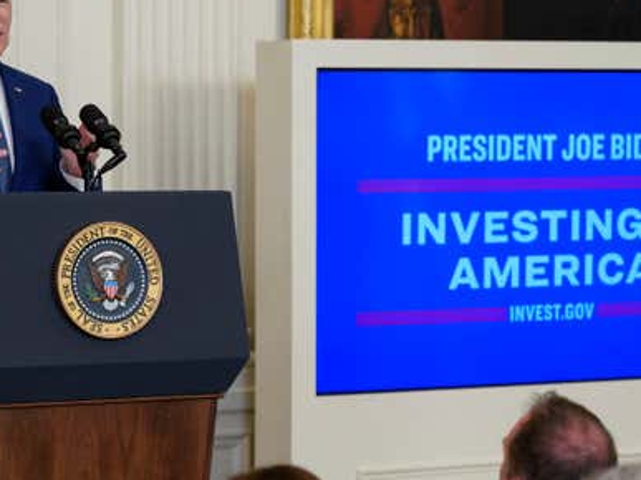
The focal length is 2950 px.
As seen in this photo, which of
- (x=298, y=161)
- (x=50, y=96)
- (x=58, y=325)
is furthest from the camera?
(x=298, y=161)

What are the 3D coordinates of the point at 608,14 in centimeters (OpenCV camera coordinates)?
(117, -92, 1197)

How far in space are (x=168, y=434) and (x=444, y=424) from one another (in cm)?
405

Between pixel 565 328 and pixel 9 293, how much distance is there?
15.8ft

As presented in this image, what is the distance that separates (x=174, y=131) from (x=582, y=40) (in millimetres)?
1925

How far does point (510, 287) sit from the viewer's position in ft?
35.2

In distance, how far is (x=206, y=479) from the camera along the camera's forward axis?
6644 mm

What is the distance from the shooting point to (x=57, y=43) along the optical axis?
1053 centimetres

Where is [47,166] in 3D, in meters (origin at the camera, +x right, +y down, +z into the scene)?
(-0.69, -0.19, 7.46)

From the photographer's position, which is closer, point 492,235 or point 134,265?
point 134,265

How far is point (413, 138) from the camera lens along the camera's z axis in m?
10.4

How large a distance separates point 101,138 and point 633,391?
4784 mm

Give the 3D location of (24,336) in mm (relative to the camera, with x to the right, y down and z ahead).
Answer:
(-635, 208, 6311)

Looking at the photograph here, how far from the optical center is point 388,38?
1132cm

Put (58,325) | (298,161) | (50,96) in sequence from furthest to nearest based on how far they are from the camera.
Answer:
(298,161)
(50,96)
(58,325)

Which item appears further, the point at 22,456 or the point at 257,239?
the point at 257,239

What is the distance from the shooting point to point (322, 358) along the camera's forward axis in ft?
33.8

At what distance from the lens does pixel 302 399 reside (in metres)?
10.1

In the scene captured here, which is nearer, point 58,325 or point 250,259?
point 58,325

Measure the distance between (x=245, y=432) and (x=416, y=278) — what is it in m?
1.04

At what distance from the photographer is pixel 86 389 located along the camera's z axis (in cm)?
643

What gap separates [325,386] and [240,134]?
3.85ft

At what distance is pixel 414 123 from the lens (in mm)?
10436
